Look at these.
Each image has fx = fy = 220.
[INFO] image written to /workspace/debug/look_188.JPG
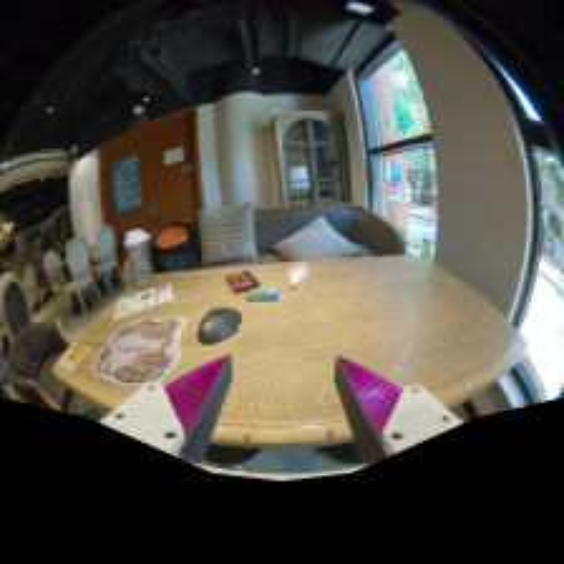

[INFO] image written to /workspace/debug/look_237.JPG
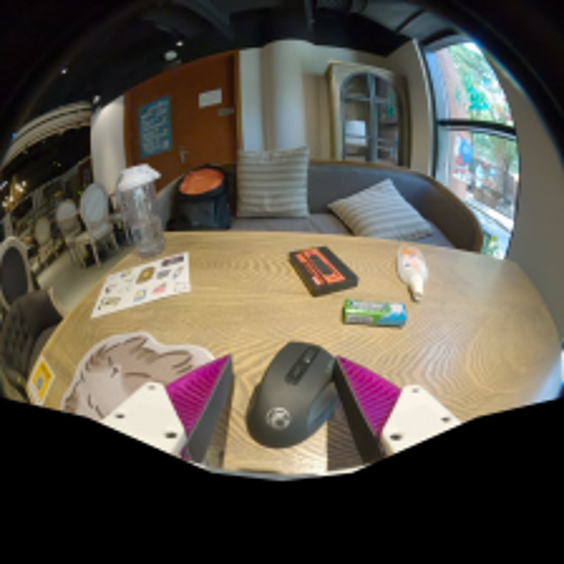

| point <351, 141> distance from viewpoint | 6ft |
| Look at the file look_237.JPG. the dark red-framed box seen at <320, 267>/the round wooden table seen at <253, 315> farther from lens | The dark red-framed box |
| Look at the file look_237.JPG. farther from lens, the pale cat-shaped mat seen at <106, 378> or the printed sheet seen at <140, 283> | The printed sheet |
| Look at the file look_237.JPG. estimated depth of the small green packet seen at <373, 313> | 1ft |
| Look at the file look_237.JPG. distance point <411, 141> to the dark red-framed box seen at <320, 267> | 8ft |
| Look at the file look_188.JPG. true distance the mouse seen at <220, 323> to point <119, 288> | 11ft |
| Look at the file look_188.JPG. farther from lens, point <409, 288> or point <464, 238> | Point <464, 238> |
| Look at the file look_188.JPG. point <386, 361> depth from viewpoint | 1ft |
